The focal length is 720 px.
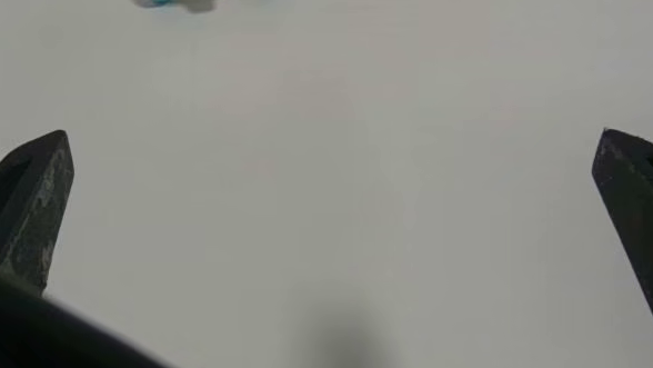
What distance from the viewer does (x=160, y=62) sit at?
28.6 cm

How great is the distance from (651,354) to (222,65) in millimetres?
181

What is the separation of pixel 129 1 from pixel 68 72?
0.180 ft

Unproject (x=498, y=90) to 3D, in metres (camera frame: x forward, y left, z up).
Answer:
(0.275, -0.064, 0.035)

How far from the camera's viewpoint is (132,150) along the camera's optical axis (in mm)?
251

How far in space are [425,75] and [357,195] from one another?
69 millimetres

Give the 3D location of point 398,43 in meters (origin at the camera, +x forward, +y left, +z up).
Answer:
(0.295, -0.029, 0.057)

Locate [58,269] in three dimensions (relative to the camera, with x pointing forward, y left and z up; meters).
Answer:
(0.214, 0.082, -0.026)

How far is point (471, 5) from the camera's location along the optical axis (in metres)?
0.316

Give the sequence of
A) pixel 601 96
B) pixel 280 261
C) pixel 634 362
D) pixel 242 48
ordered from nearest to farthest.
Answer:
pixel 634 362, pixel 280 261, pixel 601 96, pixel 242 48

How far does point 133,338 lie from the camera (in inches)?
7.82

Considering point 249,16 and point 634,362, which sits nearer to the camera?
point 634,362

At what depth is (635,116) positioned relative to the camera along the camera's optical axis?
0.869ft

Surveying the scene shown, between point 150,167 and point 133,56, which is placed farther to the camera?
point 133,56

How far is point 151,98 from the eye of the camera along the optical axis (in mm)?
271

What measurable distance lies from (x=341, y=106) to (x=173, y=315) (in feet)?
0.343

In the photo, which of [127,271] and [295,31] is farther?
[295,31]

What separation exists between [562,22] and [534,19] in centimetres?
1.1

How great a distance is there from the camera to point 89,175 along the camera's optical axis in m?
0.242

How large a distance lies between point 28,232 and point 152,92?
18.4 centimetres

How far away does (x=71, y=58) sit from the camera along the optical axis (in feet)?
0.947

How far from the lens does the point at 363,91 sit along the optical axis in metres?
0.274

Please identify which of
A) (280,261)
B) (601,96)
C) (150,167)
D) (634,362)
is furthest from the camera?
(601,96)
